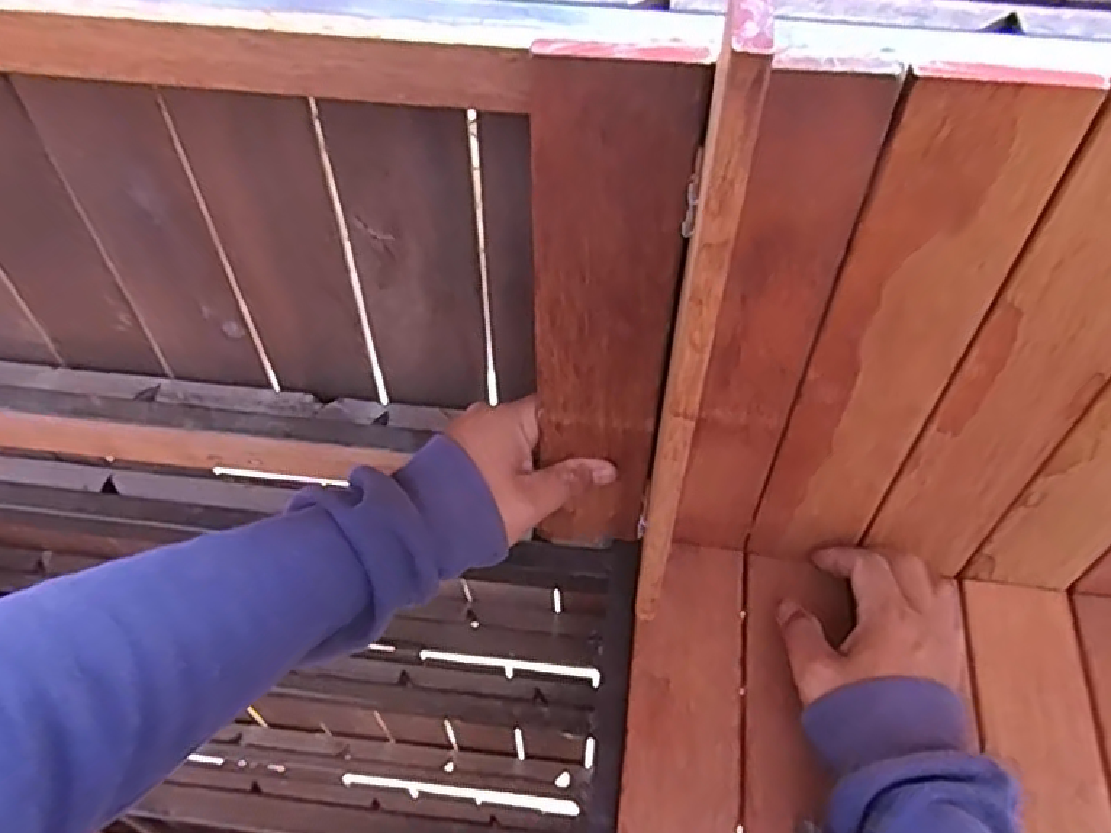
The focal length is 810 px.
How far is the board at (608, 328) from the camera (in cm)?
41.4
